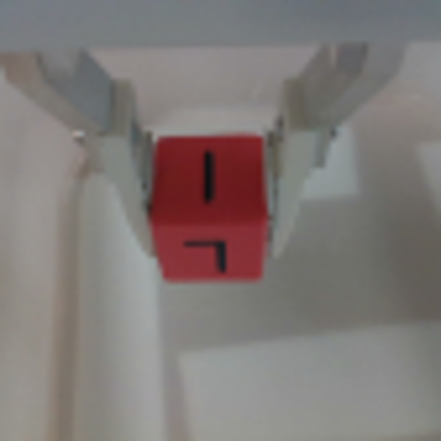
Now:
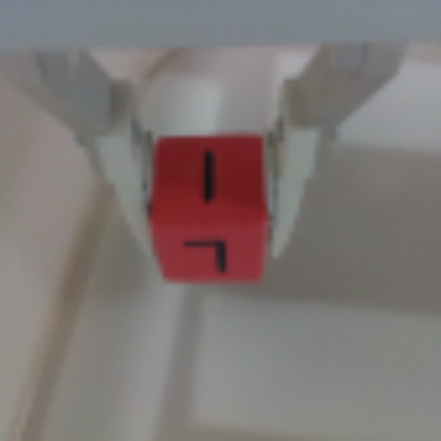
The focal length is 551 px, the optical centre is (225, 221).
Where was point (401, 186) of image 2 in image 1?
[312, 231]
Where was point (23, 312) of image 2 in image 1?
[30, 412]
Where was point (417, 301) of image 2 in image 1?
[344, 321]
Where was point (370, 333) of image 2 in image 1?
[315, 355]
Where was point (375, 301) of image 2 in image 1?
[314, 329]
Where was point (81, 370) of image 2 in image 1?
out of view
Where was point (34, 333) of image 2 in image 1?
[40, 427]
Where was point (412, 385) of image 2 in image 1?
[355, 389]
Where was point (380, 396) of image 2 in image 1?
[334, 404]
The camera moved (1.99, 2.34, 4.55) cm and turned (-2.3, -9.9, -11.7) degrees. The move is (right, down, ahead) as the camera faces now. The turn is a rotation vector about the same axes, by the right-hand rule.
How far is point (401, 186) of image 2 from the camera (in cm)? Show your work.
In image 1: (312, 231)
Lens distortion: small
With the camera's turn undone = (312, 231) rotated by (2.3, 9.9, 11.7) degrees = (411, 237)
Disparity in y = 237 − 186 = 51 px
Pixels from centre = 237 − 221 = 16 px
Depth = (focal length × move down − pixels from centre × move ahead) / disparity = (551 × 2.34 − 16 × 4.55) / 51 = (1289.34 − 72.8) / 51 = 1216.54 / 51 = 23.9 cm
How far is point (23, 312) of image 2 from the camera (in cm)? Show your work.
In image 1: (30, 412)
Lens distortion: small
With the camera's turn undone = (30, 412) rotated by (2.3, 9.9, 11.7) degrees = (103, 348)
Disparity in x = 103 − 23 = 80 px
Pixels from centre = 103 − 225 = -122 px
Depth = (focal length × move right − pixels from centre × move ahead) / disparity = (551 × 1.99 − (-122) × 4.55) / 80 = (1096.49 − (-555.1)) / 80 = 1651.59 / 80 = 20.6 cm
